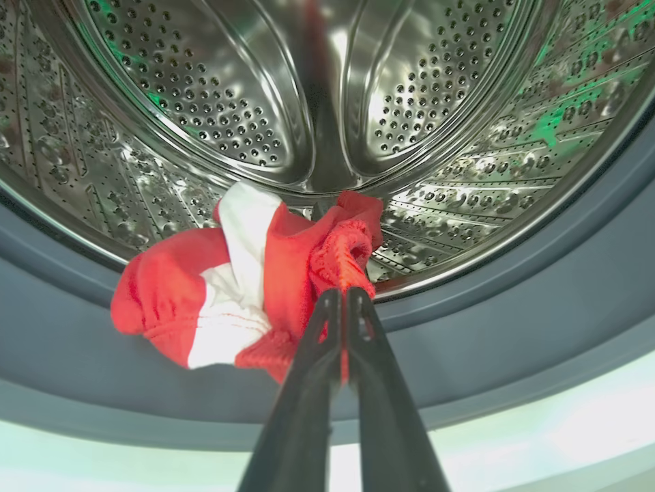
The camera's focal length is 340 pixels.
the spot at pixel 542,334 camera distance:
0.141 m.
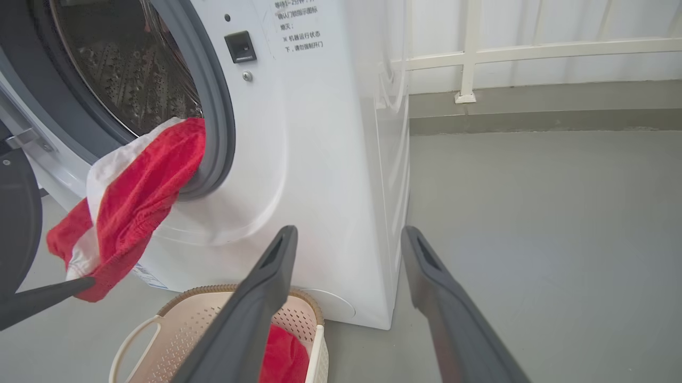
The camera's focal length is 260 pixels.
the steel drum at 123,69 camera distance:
0.480 m.
